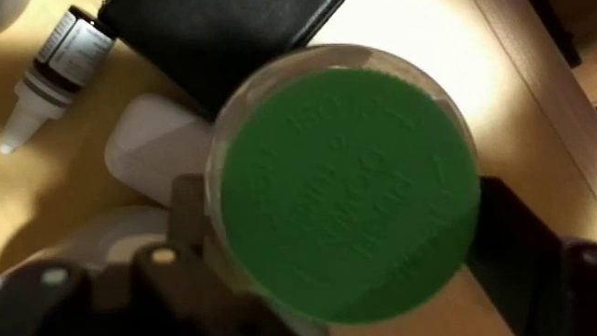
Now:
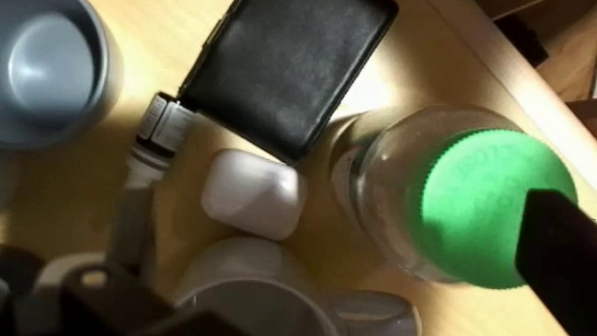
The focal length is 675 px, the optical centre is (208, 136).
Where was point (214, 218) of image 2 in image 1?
[118, 178]
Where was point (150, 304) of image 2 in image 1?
on the gripper
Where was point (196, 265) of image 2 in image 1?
[80, 233]
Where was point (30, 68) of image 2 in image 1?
out of view
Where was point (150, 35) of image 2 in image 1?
out of view
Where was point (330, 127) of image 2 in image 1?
hidden
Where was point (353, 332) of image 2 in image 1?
out of view
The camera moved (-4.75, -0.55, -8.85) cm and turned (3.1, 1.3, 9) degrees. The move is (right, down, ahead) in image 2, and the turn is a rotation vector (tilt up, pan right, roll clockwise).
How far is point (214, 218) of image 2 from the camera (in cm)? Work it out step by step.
In image 1: (118, 178)
Lens distortion: small
Without the rotation = (118, 178) rotated by (-3.1, -1.3, -9) degrees = (113, 230)
Parallax in x = 113 - 214 = -101 px
Pixels from centre = 113 - 208 = -95 px
Depth = (focal length * move right - pixels from centre * move ahead) / parallax = (675 * (-4.75) - (-95) * (-8.85)) / (-101) = (-3206.25 - 840.75) / (-101) = -4047 / (-101) = 40.1 cm
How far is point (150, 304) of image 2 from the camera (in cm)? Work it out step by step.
In image 1: it moves with the camera, so can't triangulate
Estimated depth ~ 10.7 cm
